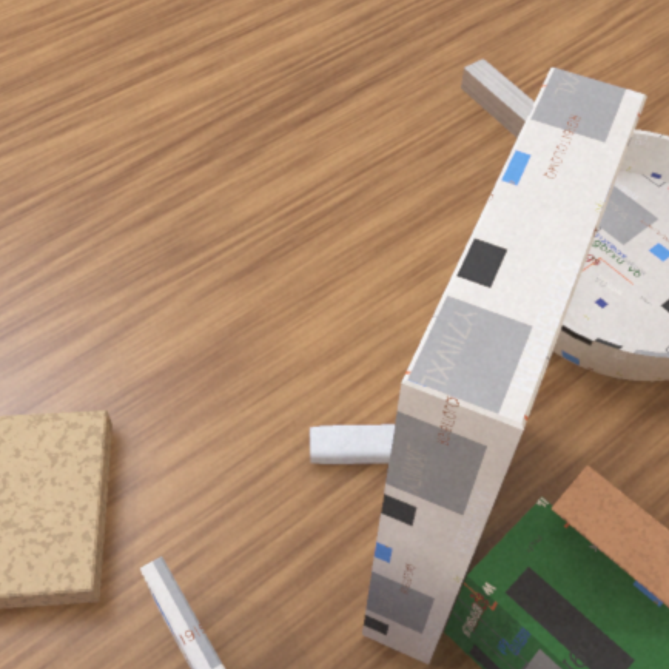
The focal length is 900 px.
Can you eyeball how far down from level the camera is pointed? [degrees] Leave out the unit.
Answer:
55
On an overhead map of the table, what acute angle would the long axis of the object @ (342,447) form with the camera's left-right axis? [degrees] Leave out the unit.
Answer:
2
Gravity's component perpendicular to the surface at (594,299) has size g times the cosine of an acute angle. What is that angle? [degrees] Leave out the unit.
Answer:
0
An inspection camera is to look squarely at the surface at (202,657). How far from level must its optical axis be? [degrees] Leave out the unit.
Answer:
89
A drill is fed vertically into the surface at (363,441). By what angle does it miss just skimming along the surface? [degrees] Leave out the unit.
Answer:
90
